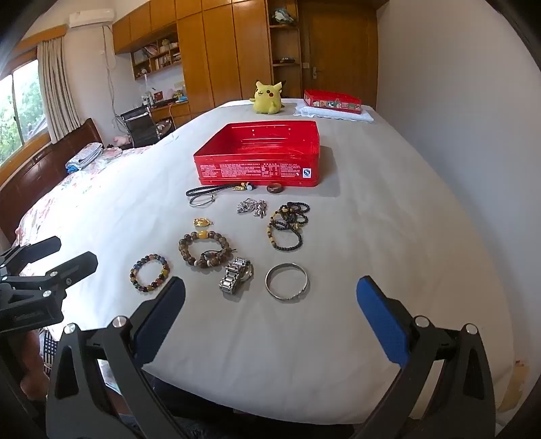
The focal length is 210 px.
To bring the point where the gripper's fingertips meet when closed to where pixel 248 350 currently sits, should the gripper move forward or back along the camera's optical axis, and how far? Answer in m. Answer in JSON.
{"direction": "forward", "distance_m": 0.048}

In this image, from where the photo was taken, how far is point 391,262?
239 mm

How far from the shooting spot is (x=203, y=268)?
25.6 centimetres

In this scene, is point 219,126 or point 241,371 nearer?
point 241,371

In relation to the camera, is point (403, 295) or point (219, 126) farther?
point (219, 126)

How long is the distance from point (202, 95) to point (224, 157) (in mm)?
2367

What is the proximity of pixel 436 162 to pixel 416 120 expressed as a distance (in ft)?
1.577

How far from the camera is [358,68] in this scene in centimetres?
199.8

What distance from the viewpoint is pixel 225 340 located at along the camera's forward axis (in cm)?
18.5

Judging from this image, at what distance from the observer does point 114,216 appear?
1.190 ft

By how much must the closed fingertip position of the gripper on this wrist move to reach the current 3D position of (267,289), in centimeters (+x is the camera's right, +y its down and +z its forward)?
(-0.5, 4.1, 9.9)

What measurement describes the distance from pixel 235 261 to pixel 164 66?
3.410m

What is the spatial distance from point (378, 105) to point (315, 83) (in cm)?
88.0

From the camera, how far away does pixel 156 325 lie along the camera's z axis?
7.1 cm

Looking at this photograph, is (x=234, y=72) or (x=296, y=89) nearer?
(x=234, y=72)

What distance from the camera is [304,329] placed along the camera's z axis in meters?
0.191

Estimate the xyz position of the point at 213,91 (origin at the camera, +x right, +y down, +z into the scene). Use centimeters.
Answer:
(-68.9, -155.7, 205.1)

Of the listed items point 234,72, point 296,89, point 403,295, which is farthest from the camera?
point 296,89

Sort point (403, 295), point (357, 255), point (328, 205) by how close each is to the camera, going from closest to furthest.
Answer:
point (403, 295) → point (357, 255) → point (328, 205)

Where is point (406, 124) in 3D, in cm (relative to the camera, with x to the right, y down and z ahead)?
(123.2, -88.8, 144.8)

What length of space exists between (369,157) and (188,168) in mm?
460

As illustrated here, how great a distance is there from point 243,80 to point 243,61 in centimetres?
23.7

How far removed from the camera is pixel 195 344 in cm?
18.1

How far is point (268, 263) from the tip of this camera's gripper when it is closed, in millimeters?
130

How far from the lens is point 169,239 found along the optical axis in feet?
0.987

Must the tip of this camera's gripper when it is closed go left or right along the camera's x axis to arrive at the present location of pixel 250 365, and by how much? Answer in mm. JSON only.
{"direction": "left", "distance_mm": 21}

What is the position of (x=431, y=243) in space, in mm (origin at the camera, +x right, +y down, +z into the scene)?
(249, 35, 252)
